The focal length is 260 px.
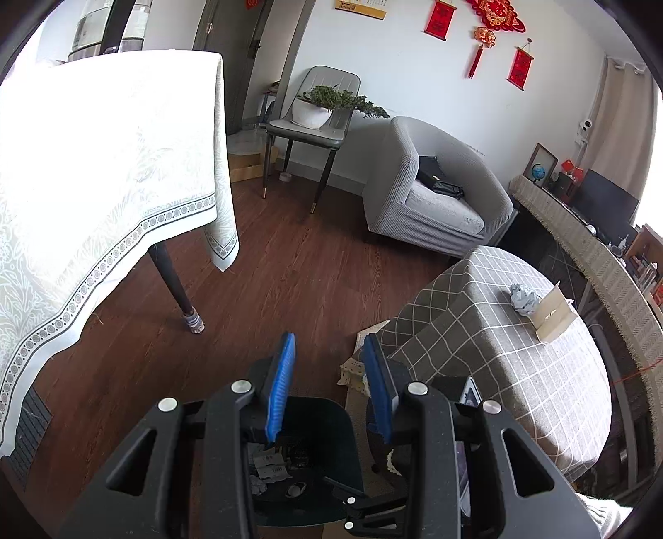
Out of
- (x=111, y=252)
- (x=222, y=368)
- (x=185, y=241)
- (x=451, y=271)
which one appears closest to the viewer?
(x=111, y=252)

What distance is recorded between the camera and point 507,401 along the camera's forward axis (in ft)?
0.67

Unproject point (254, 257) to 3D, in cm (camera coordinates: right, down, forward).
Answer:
(-30.6, -6.9, 100.9)

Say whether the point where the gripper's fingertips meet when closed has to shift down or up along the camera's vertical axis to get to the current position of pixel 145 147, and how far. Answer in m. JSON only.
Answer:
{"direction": "up", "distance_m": 0.190}

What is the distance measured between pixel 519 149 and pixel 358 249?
1.42 m

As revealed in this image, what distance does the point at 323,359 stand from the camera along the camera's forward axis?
0.76 m

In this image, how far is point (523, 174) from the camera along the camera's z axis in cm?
136.2

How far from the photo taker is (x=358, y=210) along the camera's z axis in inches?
62.05

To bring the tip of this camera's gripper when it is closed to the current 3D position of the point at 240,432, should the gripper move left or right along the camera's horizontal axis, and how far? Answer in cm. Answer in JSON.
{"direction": "left", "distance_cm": 2.4}

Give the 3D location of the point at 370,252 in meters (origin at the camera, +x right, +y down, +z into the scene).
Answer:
(0.206, -0.109, 1.258)

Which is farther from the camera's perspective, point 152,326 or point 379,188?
point 379,188

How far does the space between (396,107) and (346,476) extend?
1.75m

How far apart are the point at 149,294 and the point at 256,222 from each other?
0.63 meters

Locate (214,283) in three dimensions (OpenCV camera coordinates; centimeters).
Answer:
(-41.5, 3.1, 85.4)

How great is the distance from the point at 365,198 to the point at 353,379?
3.124 feet

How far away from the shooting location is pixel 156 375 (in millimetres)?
551

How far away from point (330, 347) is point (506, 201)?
1108 millimetres

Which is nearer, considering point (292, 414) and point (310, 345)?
point (292, 414)

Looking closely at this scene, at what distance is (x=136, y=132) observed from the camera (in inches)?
7.69

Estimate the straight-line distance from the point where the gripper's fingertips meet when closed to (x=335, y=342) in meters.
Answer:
0.72

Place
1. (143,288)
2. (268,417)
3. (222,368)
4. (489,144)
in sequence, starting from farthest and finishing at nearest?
1. (489,144)
2. (143,288)
3. (222,368)
4. (268,417)

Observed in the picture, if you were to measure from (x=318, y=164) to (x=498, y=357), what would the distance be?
168.4 centimetres

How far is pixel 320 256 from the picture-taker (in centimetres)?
112.6

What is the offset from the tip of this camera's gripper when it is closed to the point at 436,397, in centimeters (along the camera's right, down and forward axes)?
(3.4, 0.4, -6.3)

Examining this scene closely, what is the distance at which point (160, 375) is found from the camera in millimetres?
556

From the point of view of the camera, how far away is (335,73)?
47.56 inches

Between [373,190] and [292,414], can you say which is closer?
[292,414]
